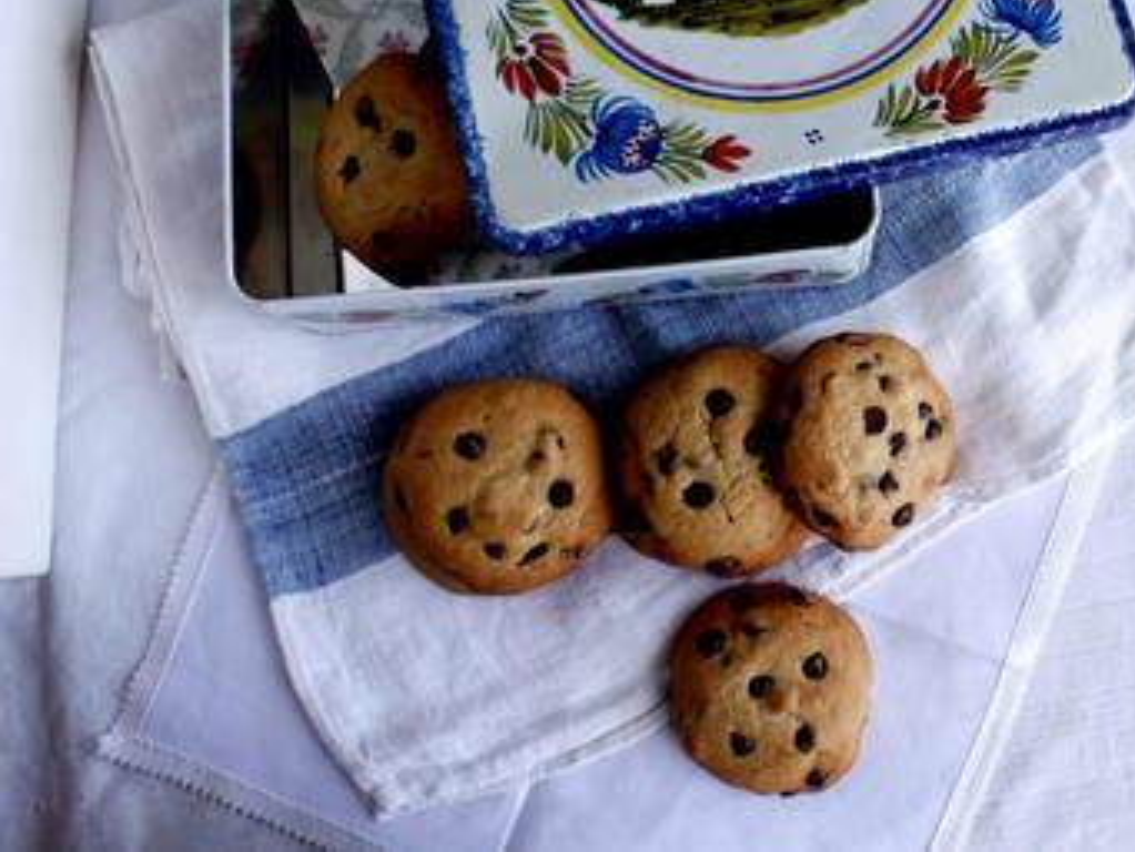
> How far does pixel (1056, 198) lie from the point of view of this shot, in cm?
Pixel (1056, 198) sits about 81.4 centimetres away.
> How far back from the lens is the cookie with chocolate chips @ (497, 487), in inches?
About 28.8 inches from the camera.
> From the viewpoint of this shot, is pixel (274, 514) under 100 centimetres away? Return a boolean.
true
